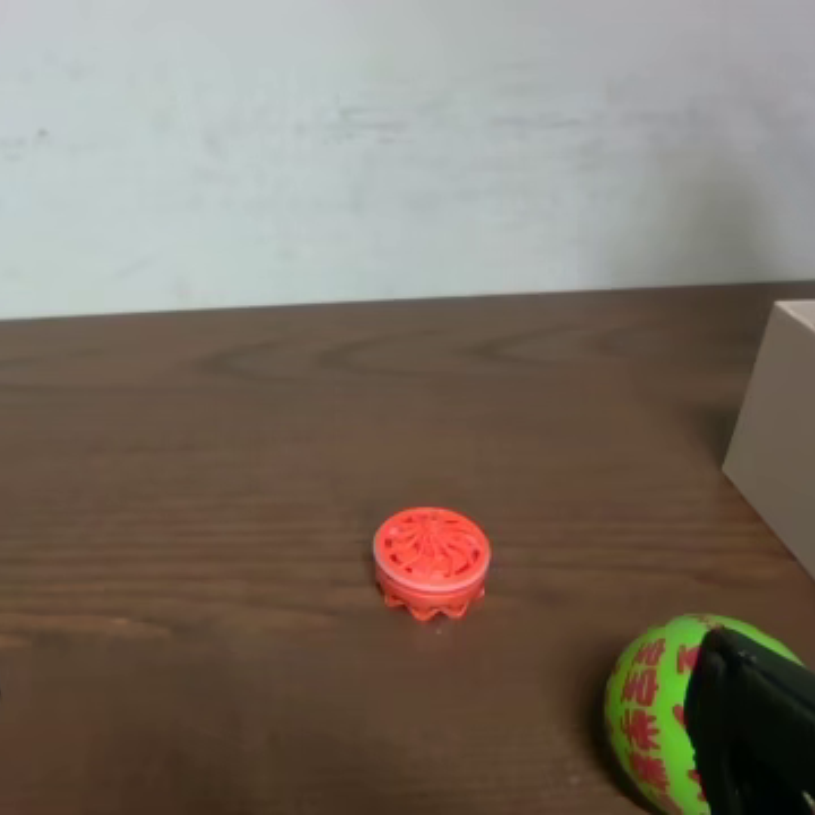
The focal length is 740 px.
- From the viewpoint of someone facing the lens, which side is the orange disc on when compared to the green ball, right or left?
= right
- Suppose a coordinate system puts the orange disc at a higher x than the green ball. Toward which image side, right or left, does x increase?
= left
